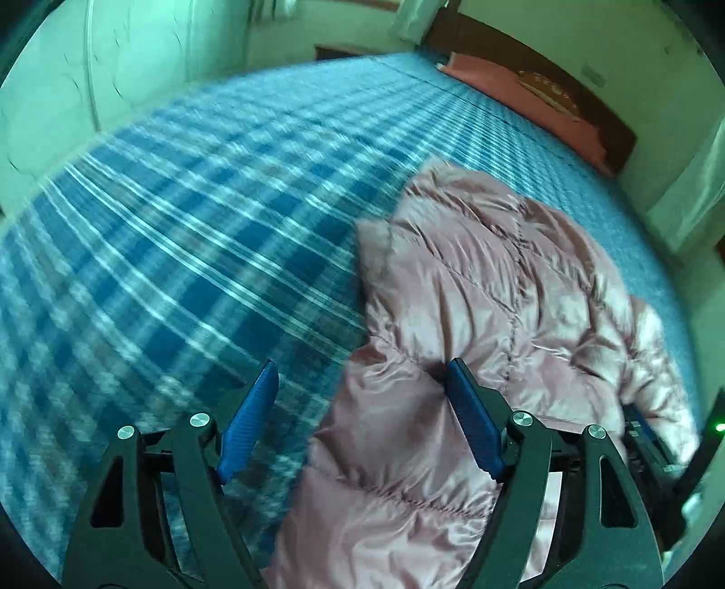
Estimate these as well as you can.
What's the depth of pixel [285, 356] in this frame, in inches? Roughly 5.6 inches from the viewpoint.
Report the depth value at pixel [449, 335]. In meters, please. Depth: 0.136 meters.
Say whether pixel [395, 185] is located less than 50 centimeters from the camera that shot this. Yes
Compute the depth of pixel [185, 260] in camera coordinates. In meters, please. 0.154 meters from the camera.
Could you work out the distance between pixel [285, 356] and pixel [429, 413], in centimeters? Around 7.9 centimeters.
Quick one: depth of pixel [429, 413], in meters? Looks like 0.118 meters.
